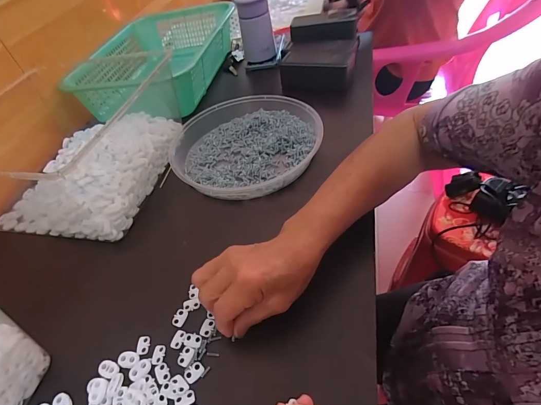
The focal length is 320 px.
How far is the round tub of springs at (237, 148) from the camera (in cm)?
50.3
